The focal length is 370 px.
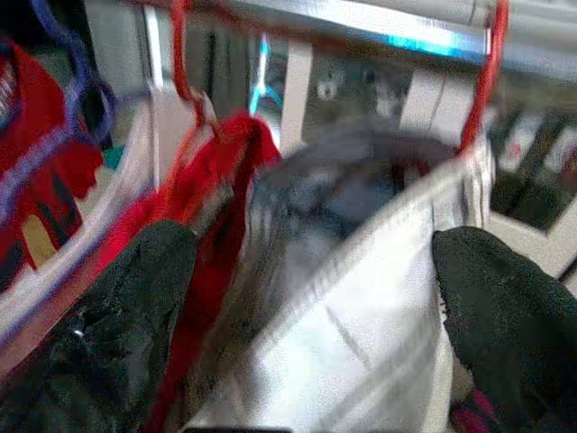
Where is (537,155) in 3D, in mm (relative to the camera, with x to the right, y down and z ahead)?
(511, -118, 740)

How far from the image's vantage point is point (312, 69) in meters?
0.872

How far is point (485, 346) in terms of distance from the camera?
7.7 cm

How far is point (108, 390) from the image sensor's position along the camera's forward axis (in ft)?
0.202

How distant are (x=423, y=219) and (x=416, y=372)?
0.043m

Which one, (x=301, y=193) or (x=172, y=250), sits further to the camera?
(x=301, y=193)

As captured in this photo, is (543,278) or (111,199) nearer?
(543,278)

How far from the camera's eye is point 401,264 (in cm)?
9.8

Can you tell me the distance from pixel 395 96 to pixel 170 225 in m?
0.866

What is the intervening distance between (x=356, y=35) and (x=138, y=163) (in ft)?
0.701

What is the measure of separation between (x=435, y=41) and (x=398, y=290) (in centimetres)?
8.7

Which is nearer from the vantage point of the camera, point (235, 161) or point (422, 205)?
point (422, 205)

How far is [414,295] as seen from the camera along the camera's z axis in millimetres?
97

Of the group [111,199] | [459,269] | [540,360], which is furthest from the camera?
[111,199]

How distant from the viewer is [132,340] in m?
0.065

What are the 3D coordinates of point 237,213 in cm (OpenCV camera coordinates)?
(-4.1, 0.0, 29.8)

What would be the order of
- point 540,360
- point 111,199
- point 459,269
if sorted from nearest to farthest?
1. point 540,360
2. point 459,269
3. point 111,199

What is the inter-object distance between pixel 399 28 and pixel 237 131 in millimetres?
182

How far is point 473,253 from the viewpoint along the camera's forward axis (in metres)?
0.084

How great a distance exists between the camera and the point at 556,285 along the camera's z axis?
0.225 ft

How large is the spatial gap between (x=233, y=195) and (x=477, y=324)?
22.9cm

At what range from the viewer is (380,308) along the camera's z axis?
101 millimetres

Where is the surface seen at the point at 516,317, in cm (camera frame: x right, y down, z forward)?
(4.3, 2.0, 6.9)
